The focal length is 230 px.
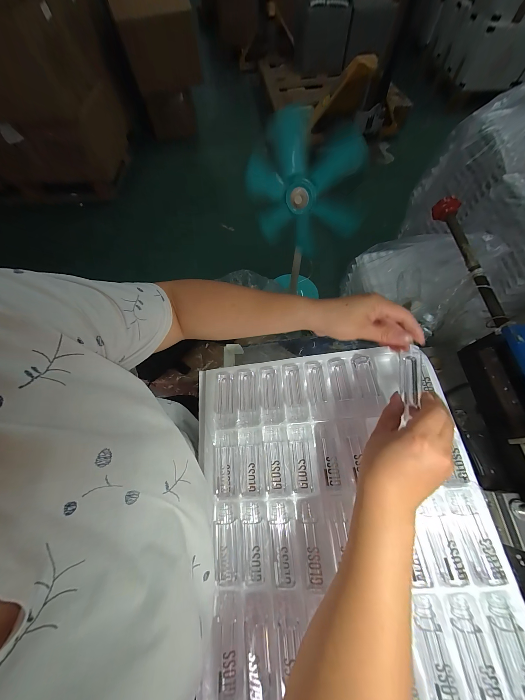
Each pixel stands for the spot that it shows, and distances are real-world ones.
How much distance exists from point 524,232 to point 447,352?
512 millimetres

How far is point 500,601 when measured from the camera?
0.756ft

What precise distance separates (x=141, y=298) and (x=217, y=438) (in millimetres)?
207

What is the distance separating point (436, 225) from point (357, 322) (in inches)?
46.31

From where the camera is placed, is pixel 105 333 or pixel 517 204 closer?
pixel 105 333

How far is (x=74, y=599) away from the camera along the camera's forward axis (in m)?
0.15

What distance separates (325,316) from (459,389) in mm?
406

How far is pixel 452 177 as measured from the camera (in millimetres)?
910

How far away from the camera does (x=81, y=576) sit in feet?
0.51

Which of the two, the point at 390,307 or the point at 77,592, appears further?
the point at 390,307

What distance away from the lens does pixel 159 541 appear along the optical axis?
192 mm

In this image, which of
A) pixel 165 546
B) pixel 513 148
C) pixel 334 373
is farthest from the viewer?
pixel 513 148

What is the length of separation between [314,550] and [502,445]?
13.55 inches

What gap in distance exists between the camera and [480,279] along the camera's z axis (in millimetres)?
404

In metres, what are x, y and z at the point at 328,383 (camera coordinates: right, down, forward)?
(0.096, 0.049, 0.340)

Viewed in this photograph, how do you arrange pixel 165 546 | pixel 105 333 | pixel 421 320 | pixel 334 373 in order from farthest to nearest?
pixel 421 320 > pixel 334 373 > pixel 105 333 > pixel 165 546

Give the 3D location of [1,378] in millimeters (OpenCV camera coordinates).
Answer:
(-167, 18, 150)

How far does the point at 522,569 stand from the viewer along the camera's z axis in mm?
282

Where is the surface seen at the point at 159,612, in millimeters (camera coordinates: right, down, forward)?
(-73, 185, 165)

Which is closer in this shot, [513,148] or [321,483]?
[321,483]

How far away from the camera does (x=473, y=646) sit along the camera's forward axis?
0.22 m

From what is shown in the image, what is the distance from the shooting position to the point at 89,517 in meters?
0.17

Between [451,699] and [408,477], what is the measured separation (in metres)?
0.20
